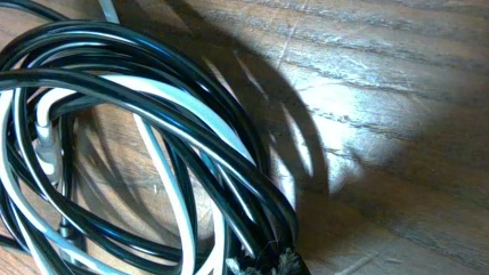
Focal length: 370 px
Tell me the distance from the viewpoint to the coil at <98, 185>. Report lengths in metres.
0.128 m
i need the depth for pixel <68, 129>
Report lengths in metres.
0.124 m
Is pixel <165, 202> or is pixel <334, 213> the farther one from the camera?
Pixel <165, 202>
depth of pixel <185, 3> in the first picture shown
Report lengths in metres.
0.093 m
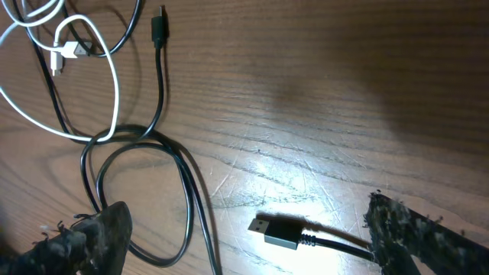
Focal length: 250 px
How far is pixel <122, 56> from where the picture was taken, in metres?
0.196 m
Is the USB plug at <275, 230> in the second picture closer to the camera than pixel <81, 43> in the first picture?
Nope
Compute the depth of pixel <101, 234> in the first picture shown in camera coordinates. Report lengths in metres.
0.116 m
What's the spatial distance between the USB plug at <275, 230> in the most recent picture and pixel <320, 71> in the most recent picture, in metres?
0.103 m
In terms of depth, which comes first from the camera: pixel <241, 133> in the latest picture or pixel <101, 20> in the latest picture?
Pixel <241, 133> in the latest picture
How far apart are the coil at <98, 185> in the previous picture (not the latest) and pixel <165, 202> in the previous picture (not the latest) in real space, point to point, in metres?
0.029 m
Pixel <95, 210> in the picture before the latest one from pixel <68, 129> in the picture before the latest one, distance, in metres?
0.031 m
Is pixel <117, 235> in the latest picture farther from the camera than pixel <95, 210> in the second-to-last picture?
Nope
